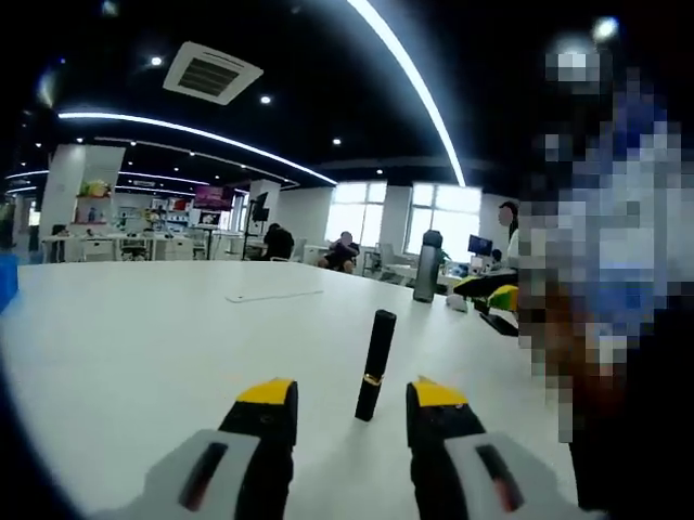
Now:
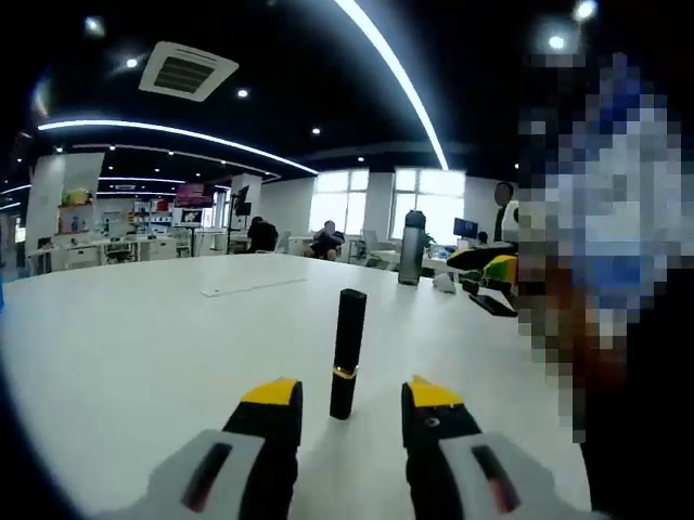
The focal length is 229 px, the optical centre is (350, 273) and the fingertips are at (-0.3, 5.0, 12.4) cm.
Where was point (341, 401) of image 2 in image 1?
[366, 404]
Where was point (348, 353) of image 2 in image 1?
[378, 363]
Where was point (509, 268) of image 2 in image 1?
[511, 298]
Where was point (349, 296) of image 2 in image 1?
[383, 317]
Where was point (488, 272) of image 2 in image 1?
[492, 303]
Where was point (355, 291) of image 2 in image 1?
[387, 312]
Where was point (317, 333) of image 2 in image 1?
[334, 344]
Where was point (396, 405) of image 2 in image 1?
[402, 407]
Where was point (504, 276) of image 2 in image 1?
[507, 306]
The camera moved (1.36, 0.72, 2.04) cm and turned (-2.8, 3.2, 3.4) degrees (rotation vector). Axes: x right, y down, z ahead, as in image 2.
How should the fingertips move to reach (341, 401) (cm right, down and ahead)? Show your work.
Same point in image 1: (366, 404)
Lens distortion: too large to triangulate
Depth by eye ≈ 14.8 cm
Right of the camera ≈ -0.7 cm
Down from the camera ≈ 9.3 cm
Offset = (right, down, depth) − fingertips = (-0.7, 9.3, 14.8) − (-0.3, 5.0, 12.4) = (-0.4, 4.3, 2.4) cm
Is that point where the fingertips would close? no
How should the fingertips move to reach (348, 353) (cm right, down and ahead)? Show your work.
Same point in image 1: (378, 363)
Lens distortion: too large to triangulate
Depth by eye ≈ 14.0 cm
Right of the camera ≈ -0.1 cm
Down from the camera ≈ 5.1 cm
Offset = (right, down, depth) − fingertips = (-0.1, 5.1, 14.0) − (-0.3, 5.0, 12.4) = (0.2, 0.1, 1.6) cm
Is that point where the fingertips would close? no
